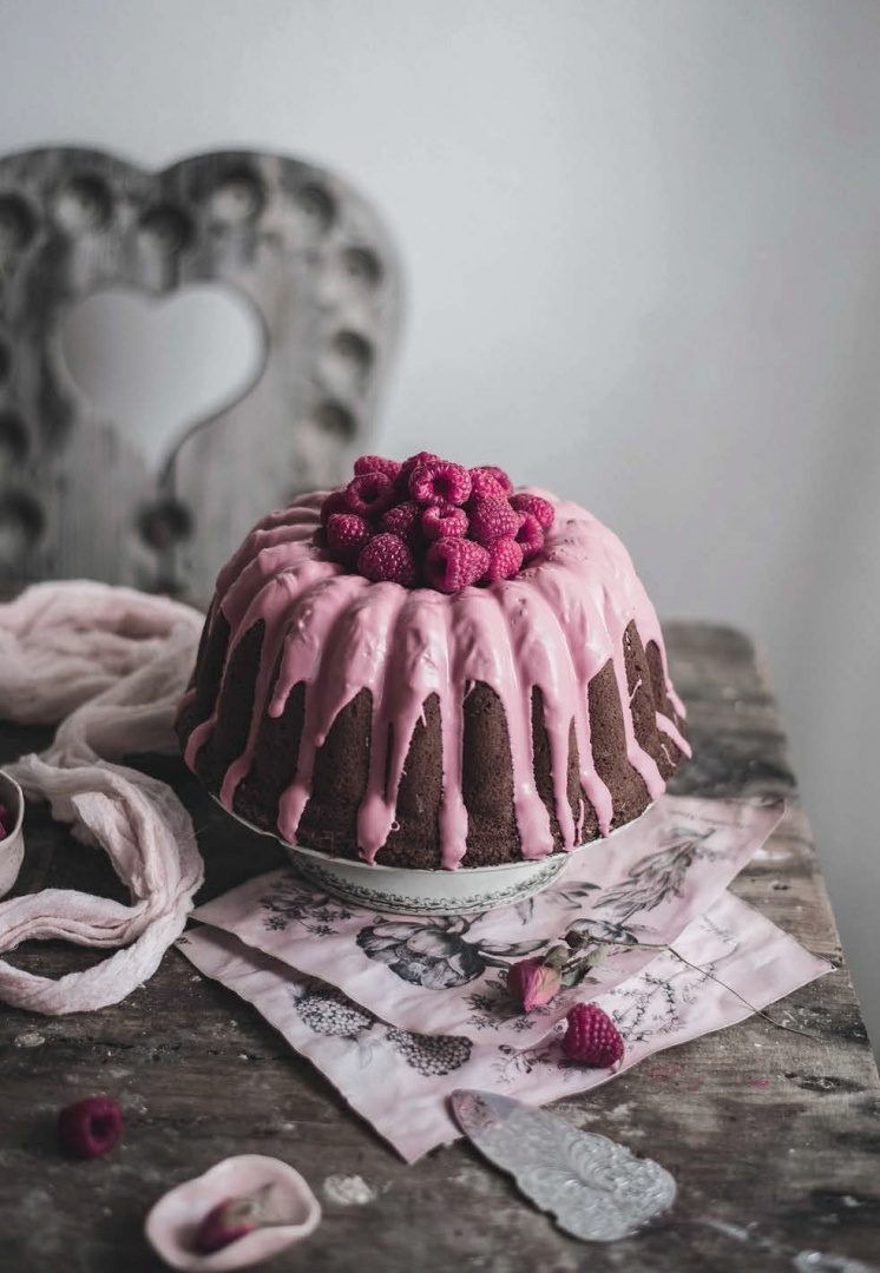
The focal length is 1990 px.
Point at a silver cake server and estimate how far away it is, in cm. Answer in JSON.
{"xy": [566, 1167], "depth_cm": 74.7}
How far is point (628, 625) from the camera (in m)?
0.879
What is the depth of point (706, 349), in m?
1.276
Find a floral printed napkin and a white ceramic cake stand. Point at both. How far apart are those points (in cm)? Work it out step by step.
Floral printed napkin: at (459, 970), depth ≈ 85.0 cm
White ceramic cake stand: at (425, 881), depth ≈ 86.6 cm
Gap in the image plane ≈ 3.9 cm
Depth gap = 86.6 - 85.0 = 1.6 cm
Total distance = √(gap in the image plane² + depth gap²) = √(3.9² + 1.6²) = 4.2 cm
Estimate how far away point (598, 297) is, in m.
1.261
